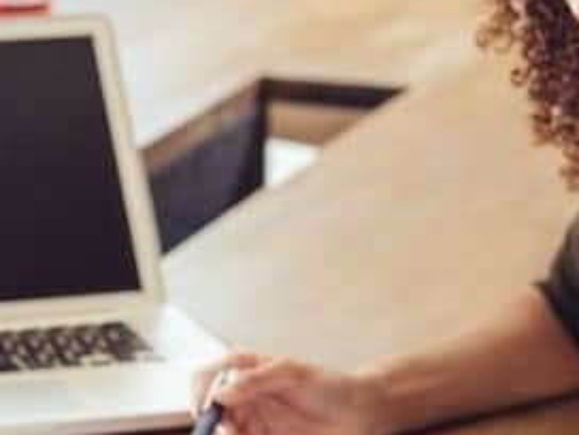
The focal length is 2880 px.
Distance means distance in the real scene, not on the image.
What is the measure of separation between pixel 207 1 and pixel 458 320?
1192 mm

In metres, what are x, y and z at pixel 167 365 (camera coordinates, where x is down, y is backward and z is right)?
(0.10, -1.99, -0.08)

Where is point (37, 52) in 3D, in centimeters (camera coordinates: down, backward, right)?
(-12, -208, -18)

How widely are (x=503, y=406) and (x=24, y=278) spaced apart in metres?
0.35

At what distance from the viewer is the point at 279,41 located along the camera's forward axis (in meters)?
3.11

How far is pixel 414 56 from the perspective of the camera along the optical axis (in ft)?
10.1

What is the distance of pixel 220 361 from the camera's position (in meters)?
1.90

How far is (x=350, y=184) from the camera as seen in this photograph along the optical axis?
254 cm

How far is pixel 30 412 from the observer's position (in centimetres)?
190

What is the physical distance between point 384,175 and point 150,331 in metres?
0.57

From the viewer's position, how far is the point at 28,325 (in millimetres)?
2032

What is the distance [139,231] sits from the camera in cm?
208

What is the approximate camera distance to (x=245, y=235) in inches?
93.5

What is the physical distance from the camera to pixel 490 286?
2269mm

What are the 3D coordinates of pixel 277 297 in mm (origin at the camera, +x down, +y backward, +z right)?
(61, -2221, -9)
